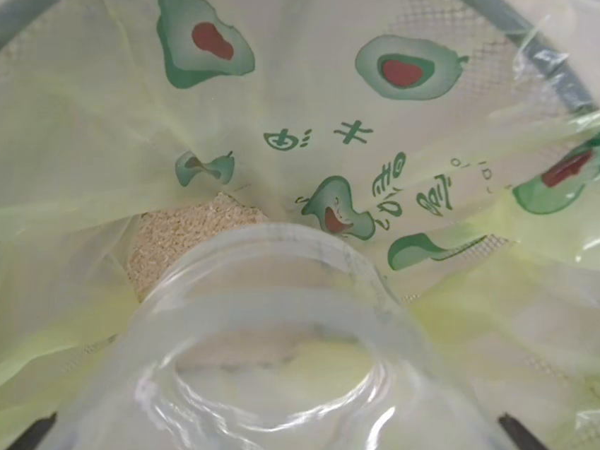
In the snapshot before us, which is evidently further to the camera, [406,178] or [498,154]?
[406,178]

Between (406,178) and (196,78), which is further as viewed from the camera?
(406,178)

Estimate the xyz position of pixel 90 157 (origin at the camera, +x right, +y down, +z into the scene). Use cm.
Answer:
(-8.4, -2.6, 18.5)

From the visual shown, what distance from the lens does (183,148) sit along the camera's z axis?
23.4cm

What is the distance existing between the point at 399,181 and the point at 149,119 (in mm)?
125

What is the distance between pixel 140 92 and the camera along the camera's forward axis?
0.173 m

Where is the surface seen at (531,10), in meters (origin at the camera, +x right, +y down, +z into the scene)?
(0.071, -0.063, 0.145)

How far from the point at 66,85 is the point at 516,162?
0.154 metres

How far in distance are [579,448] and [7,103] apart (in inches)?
7.97

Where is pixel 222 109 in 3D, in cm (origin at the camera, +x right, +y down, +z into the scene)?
(-3.5, -4.9, 20.6)

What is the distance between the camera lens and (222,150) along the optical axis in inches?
9.65

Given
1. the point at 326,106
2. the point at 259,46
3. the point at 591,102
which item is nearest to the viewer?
the point at 591,102

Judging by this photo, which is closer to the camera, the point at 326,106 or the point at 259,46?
the point at 259,46

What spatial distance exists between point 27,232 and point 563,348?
0.643 feet

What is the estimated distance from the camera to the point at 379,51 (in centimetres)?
17.7

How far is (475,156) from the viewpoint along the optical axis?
0.611ft

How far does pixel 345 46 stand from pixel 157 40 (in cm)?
7.0

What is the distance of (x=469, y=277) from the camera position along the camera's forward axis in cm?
21.1

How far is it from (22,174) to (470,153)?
0.536 feet

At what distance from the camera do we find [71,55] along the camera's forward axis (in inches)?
5.42

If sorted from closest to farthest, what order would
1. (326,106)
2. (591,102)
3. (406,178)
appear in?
(591,102) → (326,106) → (406,178)

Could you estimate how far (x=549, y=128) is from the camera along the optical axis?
15.6 cm

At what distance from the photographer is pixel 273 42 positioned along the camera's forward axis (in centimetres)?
17.3
